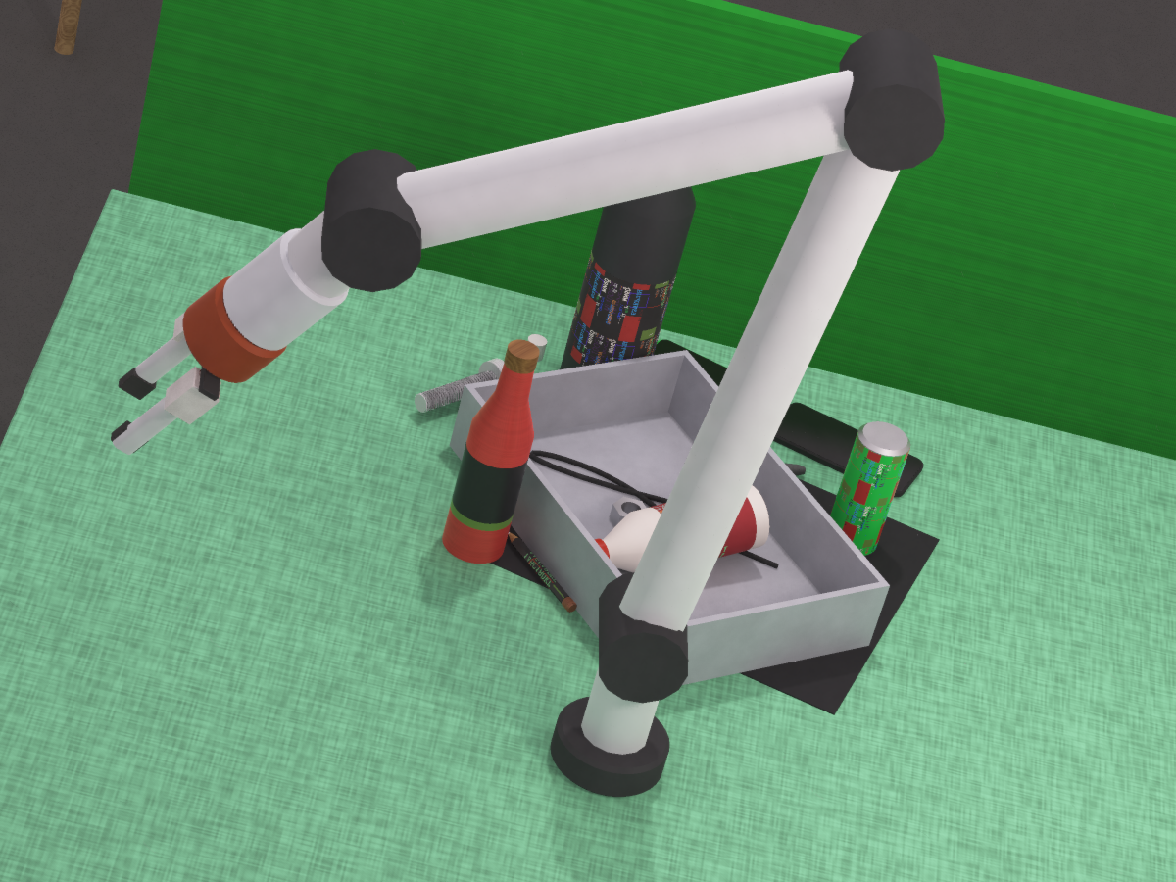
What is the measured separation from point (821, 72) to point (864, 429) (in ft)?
1.758

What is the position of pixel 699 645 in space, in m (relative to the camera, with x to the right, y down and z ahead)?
(0.102, 0.188, 3.426)

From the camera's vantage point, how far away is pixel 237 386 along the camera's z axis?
12.044 feet

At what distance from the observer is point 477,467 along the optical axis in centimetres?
346.7

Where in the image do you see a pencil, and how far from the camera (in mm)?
[543,573], 3523 mm

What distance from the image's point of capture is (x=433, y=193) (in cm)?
291.5

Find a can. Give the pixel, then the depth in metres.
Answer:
(870,483), 3.612 metres

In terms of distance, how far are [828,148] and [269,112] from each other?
1.294 m

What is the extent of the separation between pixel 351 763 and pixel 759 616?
426 mm

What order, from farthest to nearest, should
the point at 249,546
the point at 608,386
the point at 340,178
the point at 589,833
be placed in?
the point at 608,386, the point at 249,546, the point at 589,833, the point at 340,178

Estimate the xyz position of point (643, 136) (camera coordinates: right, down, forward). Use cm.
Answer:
(4.3, -23.8, 291.4)

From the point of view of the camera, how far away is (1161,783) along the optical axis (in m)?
3.495

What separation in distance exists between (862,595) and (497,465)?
0.367 meters

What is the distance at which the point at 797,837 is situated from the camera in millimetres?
3319

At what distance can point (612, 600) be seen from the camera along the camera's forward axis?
3.256 m

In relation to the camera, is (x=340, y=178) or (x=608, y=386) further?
(x=608, y=386)

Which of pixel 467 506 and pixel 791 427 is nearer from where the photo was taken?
pixel 467 506

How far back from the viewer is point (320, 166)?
4.125 meters

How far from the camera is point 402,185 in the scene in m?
2.922
